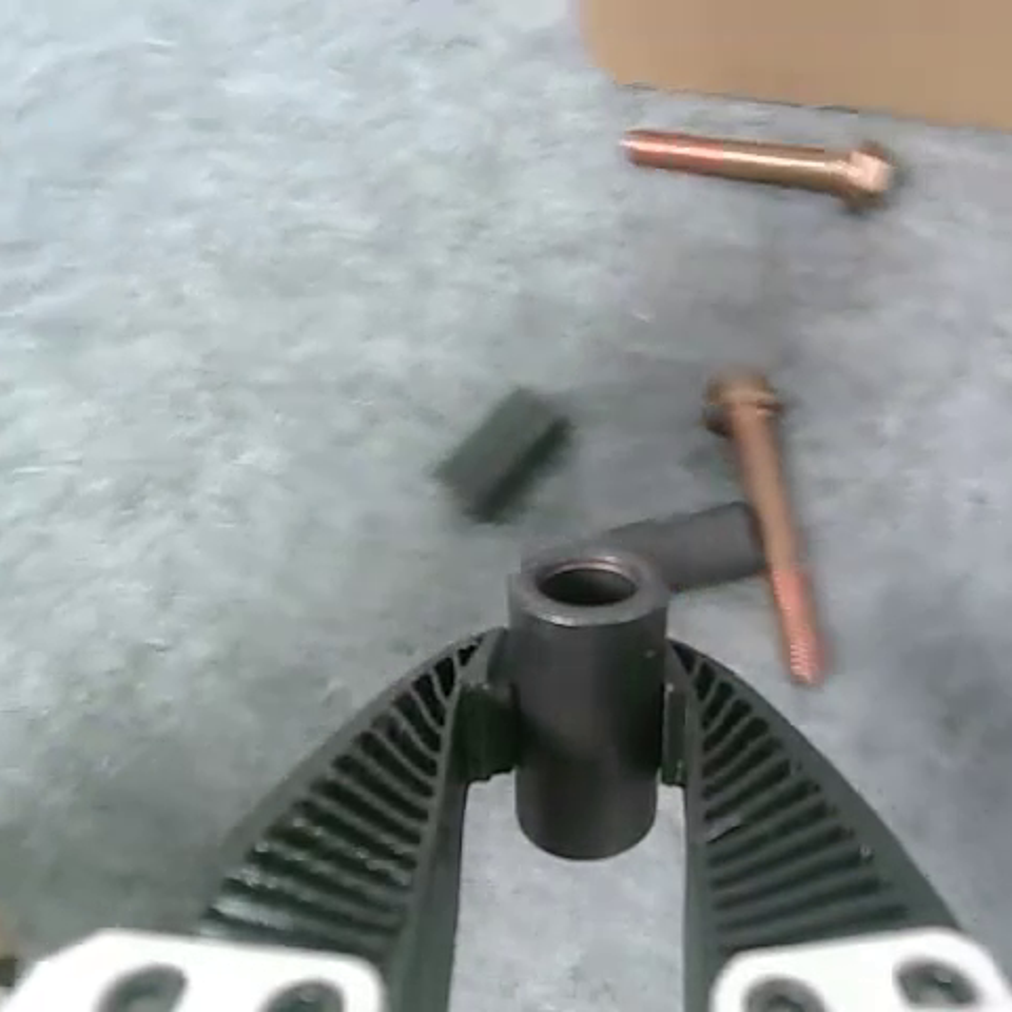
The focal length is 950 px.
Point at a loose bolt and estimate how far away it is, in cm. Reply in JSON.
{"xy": [766, 507], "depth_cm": 22.3}
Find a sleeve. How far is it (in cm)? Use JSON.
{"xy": [580, 728], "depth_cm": 11.6}
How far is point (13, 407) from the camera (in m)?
0.281
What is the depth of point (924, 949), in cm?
7.6
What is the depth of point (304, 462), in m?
0.259
